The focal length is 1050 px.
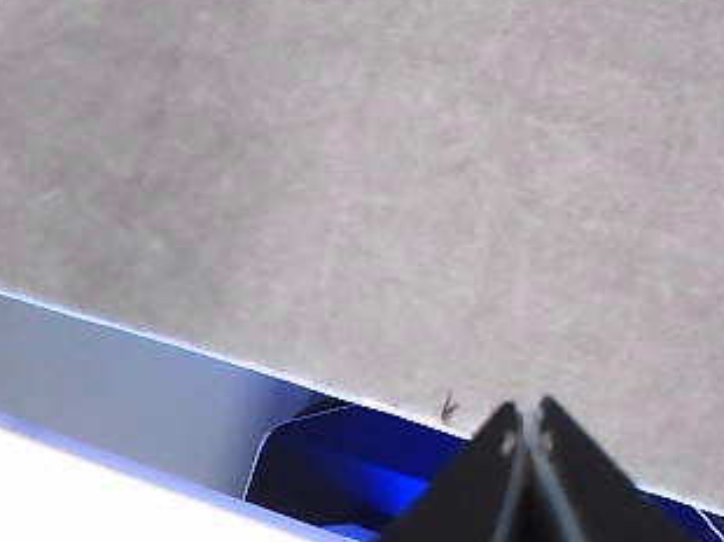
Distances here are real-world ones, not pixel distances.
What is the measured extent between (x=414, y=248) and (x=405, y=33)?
0.082 m

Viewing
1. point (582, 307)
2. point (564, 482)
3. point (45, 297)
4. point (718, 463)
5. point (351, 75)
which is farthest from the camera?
point (45, 297)

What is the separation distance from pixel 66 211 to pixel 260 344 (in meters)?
0.102

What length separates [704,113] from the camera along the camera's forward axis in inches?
13.67

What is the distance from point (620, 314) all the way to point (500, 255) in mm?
48

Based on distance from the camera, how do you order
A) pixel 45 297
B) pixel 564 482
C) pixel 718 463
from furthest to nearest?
pixel 45 297, pixel 718 463, pixel 564 482

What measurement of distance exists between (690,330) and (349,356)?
0.408 ft

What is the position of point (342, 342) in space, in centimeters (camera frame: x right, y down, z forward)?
(-0.7, 2.6, 39.4)

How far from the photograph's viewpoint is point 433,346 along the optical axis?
0.380 m

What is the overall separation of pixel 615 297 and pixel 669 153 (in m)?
0.054

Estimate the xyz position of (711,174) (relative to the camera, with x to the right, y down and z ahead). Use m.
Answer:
(0.118, -0.033, 0.345)

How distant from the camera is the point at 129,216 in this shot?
1.423 ft

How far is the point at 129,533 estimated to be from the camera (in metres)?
0.427

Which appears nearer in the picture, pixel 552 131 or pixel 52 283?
pixel 552 131

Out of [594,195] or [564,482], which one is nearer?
[564,482]

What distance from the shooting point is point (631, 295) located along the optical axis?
35.3 centimetres

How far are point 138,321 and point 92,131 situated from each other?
80 millimetres

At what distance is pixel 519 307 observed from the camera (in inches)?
14.49

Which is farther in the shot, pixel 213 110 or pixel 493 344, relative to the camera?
pixel 213 110

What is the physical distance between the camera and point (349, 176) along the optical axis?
0.398 meters

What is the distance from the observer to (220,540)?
41.1 cm

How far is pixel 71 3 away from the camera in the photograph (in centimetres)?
45.4

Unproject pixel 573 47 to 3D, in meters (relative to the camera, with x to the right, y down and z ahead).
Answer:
(0.075, -0.080, 0.368)
